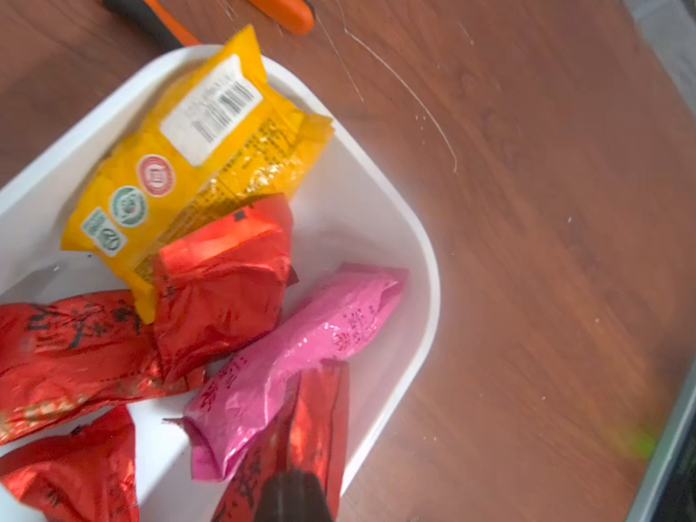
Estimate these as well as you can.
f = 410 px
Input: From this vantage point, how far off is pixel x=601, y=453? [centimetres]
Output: 34.1 centimetres
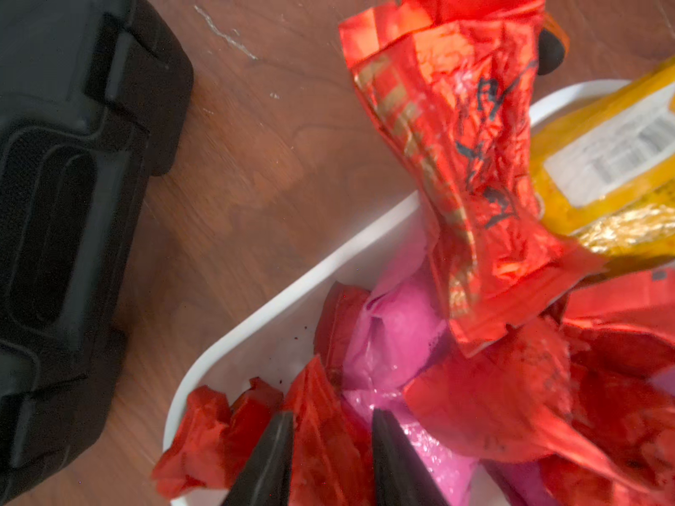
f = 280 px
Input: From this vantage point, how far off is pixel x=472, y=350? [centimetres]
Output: 8.7 centimetres
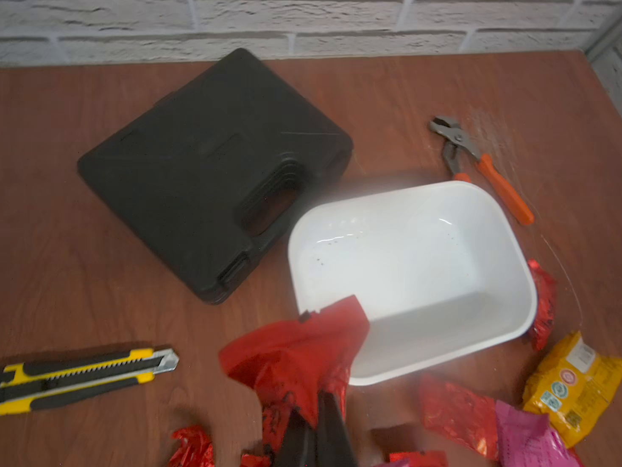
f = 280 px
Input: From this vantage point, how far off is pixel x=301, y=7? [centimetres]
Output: 42.8 centimetres
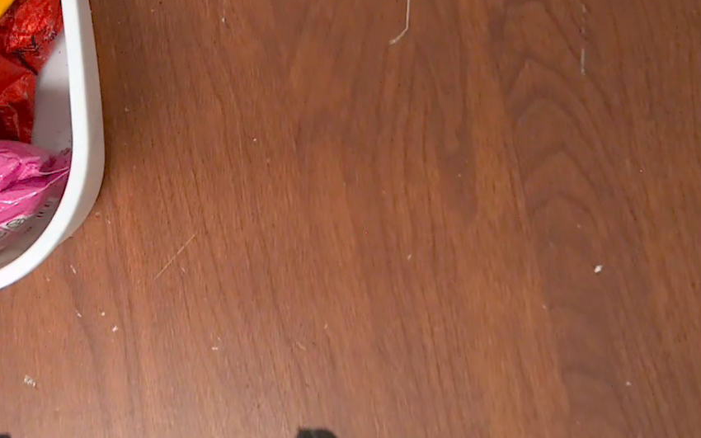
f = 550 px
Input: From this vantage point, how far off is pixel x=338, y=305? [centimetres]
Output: 24.7 centimetres
